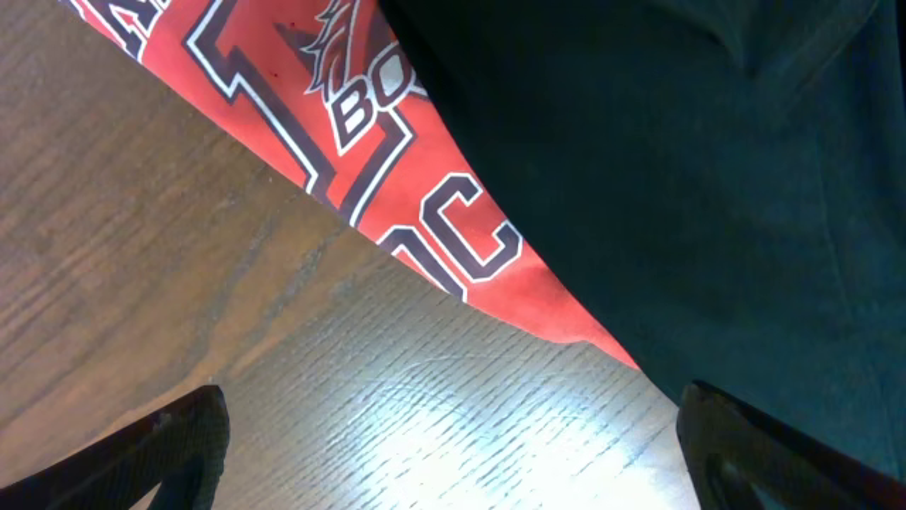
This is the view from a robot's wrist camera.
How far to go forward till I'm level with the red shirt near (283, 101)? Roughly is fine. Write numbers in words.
Thirteen centimetres
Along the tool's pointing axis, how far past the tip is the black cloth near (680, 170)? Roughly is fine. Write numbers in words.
Thirteen centimetres
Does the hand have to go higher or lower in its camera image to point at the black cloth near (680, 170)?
Up
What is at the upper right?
It is a dark piece of cloth, possibly a garment.
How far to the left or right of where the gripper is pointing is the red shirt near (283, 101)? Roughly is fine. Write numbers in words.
Left seven centimetres
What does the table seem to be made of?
Wood
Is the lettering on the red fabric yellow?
No, it's dark with white outlines.
